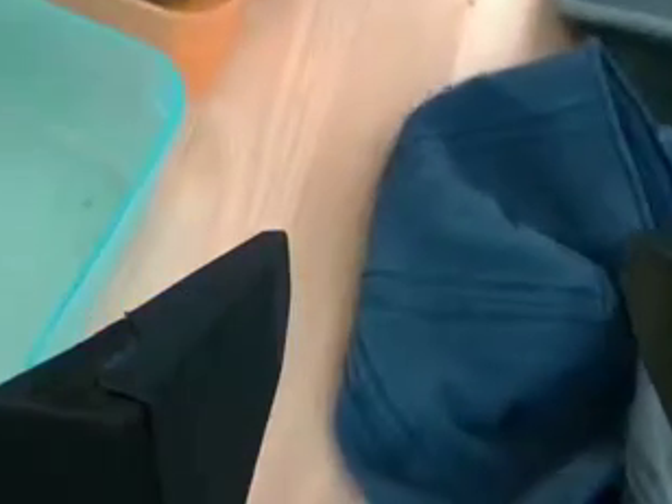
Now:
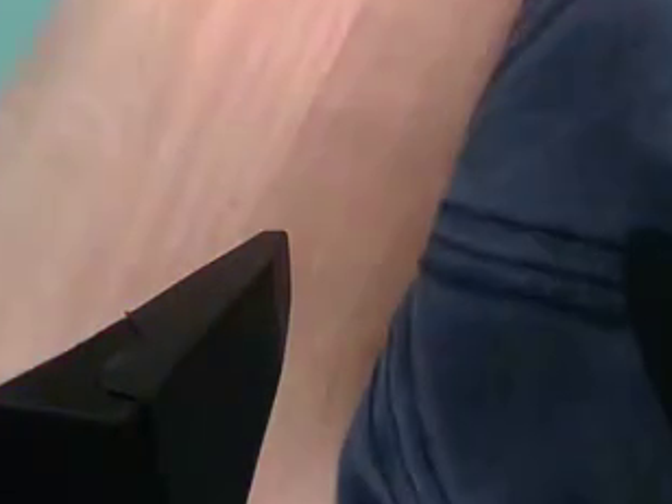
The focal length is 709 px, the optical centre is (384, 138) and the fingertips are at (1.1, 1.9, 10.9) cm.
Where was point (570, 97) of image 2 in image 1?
[411, 219]
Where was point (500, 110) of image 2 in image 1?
[381, 232]
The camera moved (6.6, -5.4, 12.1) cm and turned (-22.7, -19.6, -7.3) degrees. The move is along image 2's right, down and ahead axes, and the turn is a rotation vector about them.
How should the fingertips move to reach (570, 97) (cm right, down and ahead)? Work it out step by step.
Match in image 1: (411, 219)
Lens distortion: small
With the camera's turn undone = (411, 219) rotated by (22.7, 19.6, 7.3) degrees = (683, -54)
Parallax in y = -54 - 97 = -151 px
Pixels from centre = -54 - 138 = -192 px
Depth = (focal length * move down - pixels from centre * move ahead) / parallax = (709 * (-5.4) - (-192) * 12.1) / (-151) = (-3828.6 - (-2323.2)) / (-151) = -1505.4 / (-151) = 10.0 cm
Right of the camera = (x - centre x) * depth / focal length = (570 - 384) * 10.0 / 709 = 2.6 cm
Down from the camera = (y - centre y) * depth / focal length = (97 - 138) * 10.0 / 709 = -0.6 cm
Offset = (right, down, depth) - fingertips = (2.6, -0.6, 10.0) - (1.1, 1.9, 10.9) = (1.5, -2.5, -0.9) cm
Is that point where the fingertips would close? no
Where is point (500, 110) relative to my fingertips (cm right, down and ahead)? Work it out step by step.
Match in image 1: (381, 232)
Lens distortion: small
With the camera's turn undone = (381, 232) rotated by (22.7, 19.6, 7.3) degrees = (645, -43)
Parallax in y = -43 - 110 = -153 px
Pixels from centre = -43 - 138 = -181 px
Depth = (focal length * move down - pixels from centre * move ahead) / parallax = (709 * (-5.4) - (-181) * 12.1) / (-153) = (-3828.6 - (-2190.1)) / (-153) = -1638.5 / (-153) = 10.7 cm
Right of the camera = (x - centre x) * depth / focal length = (500 - 384) * 10.7 / 709 = 1.8 cm
Down from the camera = (y - centre y) * depth / focal length = (110 - 138) * 10.7 / 709 = -0.4 cm
Offset = (right, down, depth) - fingertips = (1.8, -0.4, 10.7) - (1.1, 1.9, 10.9) = (0.7, -2.3, -0.2) cm
Is that point where the fingertips would close? no
